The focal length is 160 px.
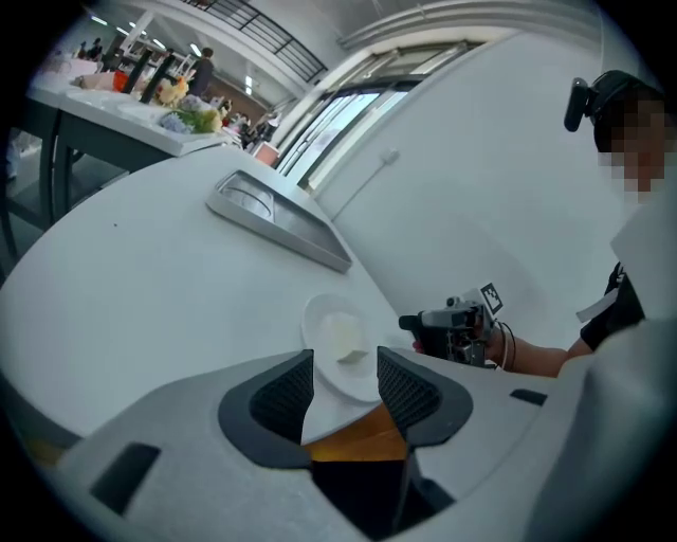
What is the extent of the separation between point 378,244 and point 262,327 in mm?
673

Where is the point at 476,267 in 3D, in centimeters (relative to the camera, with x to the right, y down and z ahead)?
(51.5, -1.1, 50.8)

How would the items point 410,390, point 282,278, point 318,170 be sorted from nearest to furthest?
point 410,390 → point 282,278 → point 318,170

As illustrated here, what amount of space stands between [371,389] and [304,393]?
0.488 feet

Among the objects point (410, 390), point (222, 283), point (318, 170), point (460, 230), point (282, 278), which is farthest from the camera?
point (318, 170)

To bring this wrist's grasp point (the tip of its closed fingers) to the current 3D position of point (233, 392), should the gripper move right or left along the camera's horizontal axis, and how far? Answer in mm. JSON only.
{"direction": "left", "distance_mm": 53}

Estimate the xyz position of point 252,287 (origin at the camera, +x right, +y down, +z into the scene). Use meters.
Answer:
(-0.116, 0.022, 0.189)

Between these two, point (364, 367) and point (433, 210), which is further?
point (433, 210)

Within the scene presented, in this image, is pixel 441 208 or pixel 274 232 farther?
pixel 441 208

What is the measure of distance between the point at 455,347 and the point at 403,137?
3.691ft

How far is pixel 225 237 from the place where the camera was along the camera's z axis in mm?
208

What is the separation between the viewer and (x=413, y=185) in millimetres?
709

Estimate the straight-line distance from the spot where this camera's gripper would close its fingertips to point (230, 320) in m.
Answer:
0.13

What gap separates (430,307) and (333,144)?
2.27 metres

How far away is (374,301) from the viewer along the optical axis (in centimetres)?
43.2

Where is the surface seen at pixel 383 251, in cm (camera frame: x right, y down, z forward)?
(19.3, -8.8, 73.1)

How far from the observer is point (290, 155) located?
8.167 feet

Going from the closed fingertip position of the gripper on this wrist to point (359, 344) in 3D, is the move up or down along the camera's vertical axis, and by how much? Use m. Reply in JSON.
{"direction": "down", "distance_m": 0.067}

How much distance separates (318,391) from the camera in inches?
6.11

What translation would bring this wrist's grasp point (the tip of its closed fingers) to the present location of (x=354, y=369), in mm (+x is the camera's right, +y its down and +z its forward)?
(10, 90, 97)

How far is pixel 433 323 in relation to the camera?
216 mm

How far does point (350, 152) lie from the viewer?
0.99 m

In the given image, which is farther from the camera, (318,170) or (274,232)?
(318,170)

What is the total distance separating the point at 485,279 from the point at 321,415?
67.2 cm

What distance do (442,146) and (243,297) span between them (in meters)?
1.06

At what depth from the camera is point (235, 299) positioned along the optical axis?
162mm

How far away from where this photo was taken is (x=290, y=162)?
7.901ft
